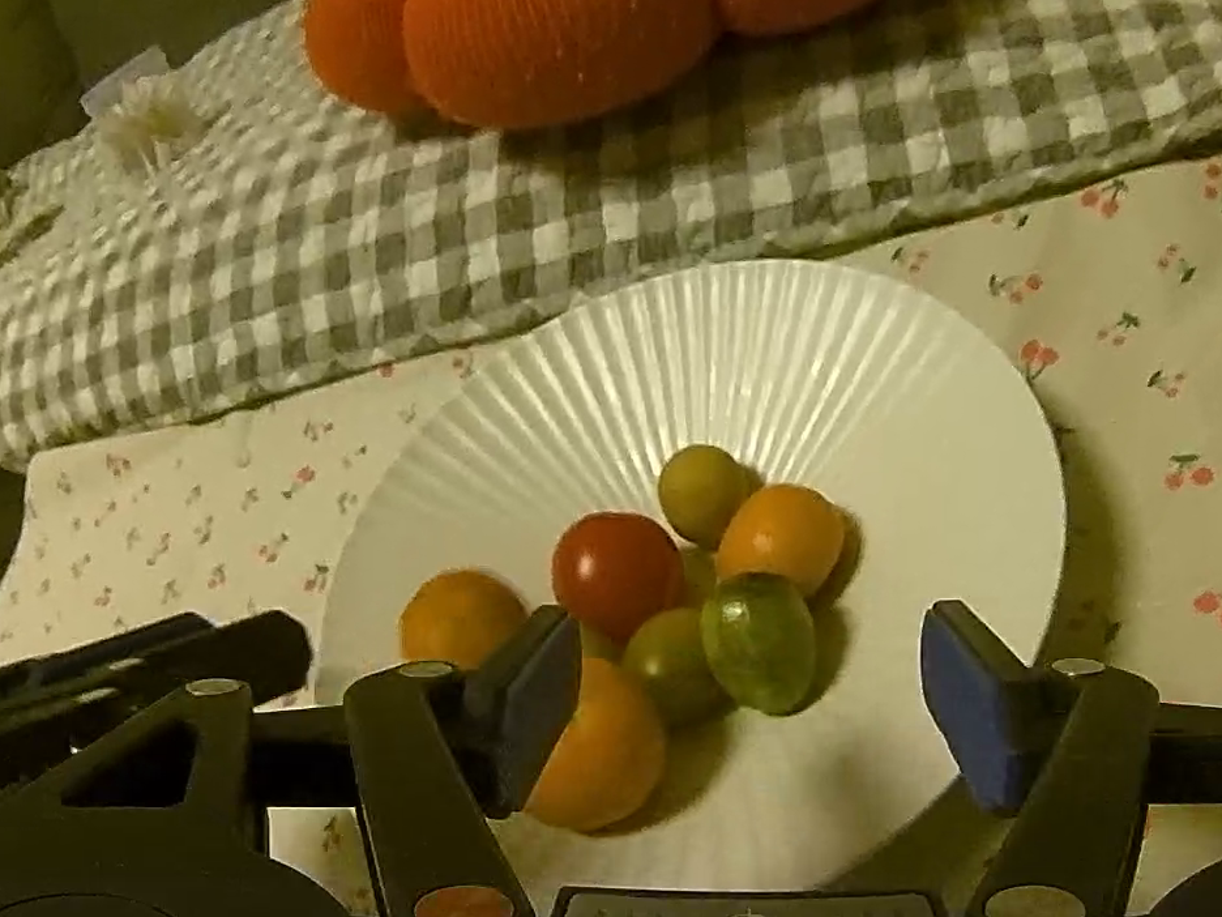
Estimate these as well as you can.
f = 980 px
Q: How much distance lies between the small orange fruit near <785, 534> and the red tomato near <618, 563>, point to point?
A: about 4.7 centimeters
Q: Looking at this photo, what's the depth of the white ribbed plate near <752, 338>?
A: about 30.8 centimeters
Q: What width must the gripper clear to close on the green tomato near <759, 642>?
A: about 2.7 centimeters
Q: Estimate the camera's range to the small orange fruit near <785, 534>.
A: about 24.9 centimeters
